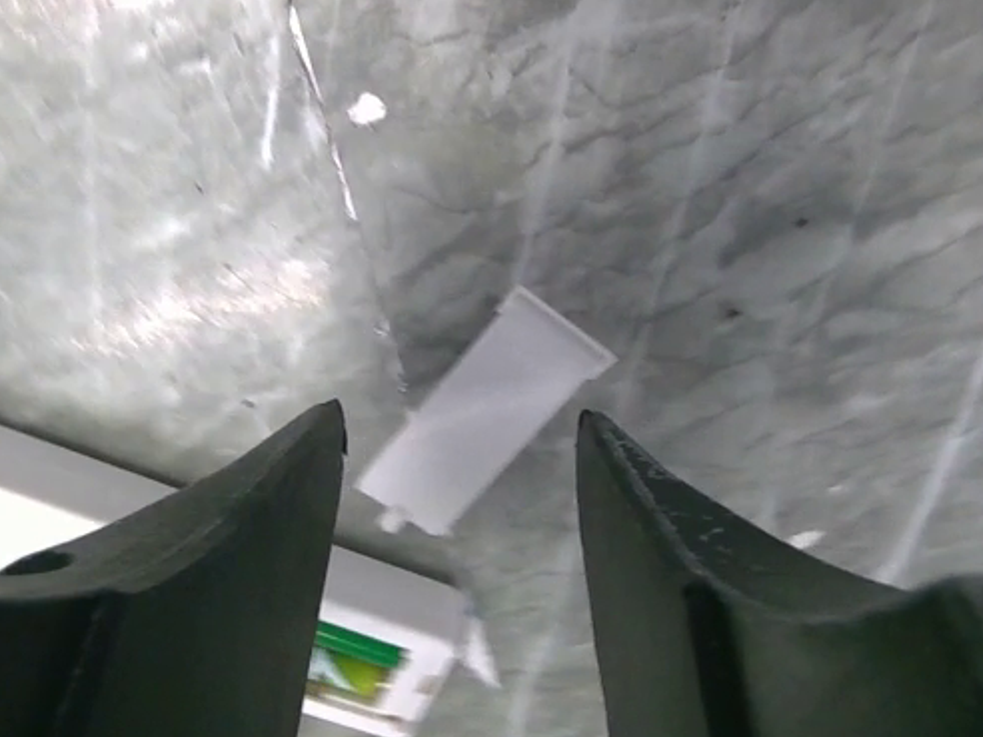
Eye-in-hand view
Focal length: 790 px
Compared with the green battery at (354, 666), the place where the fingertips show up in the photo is higher.
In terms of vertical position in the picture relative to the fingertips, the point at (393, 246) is further up.
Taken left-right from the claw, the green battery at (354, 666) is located 2.5 centimetres left.
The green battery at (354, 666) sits 17.9 centimetres from the camera.
